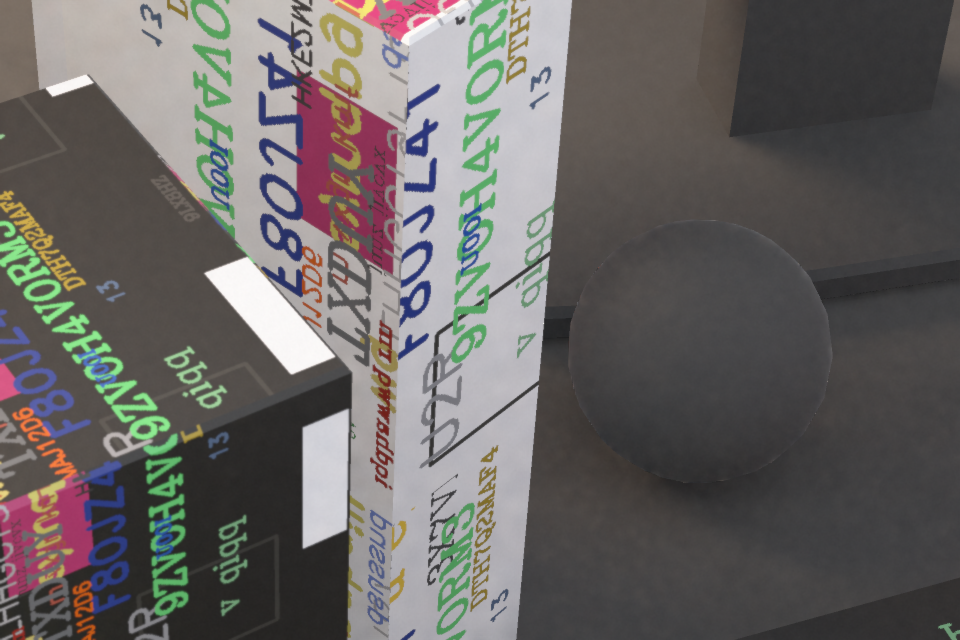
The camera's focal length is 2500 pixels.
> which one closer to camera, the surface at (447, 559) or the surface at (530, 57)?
Of the two, the surface at (447, 559) and the surface at (530, 57), the one nearest the camera is the surface at (530, 57).
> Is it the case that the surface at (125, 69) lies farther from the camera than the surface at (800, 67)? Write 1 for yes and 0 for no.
0
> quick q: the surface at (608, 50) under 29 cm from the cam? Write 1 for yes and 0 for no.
0
